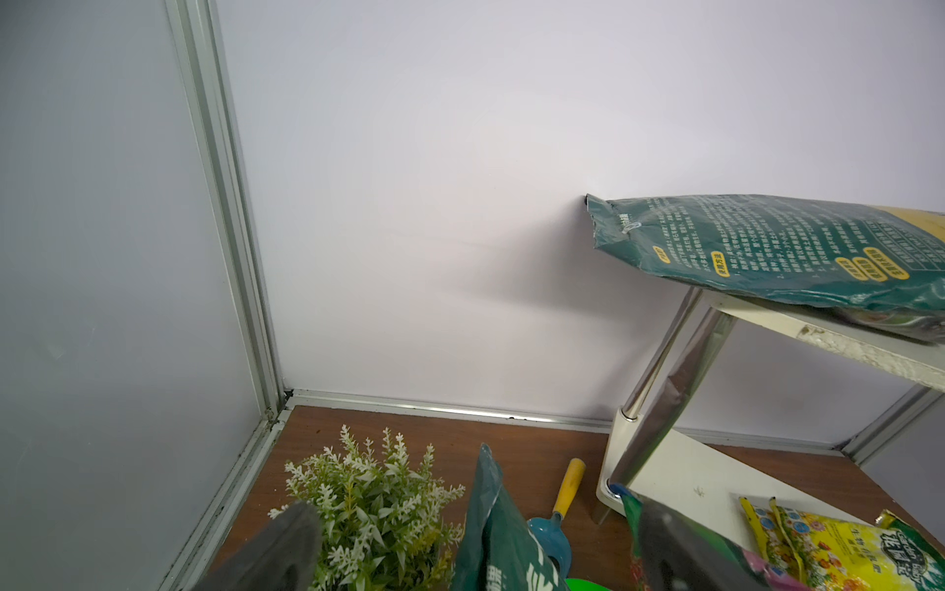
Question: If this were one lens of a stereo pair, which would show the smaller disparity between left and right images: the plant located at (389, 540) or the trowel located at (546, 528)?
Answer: the trowel

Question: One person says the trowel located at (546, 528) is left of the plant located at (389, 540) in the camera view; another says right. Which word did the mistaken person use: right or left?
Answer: left

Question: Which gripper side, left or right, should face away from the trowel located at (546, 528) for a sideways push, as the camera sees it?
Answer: left

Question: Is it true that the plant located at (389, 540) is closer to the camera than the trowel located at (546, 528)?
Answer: yes

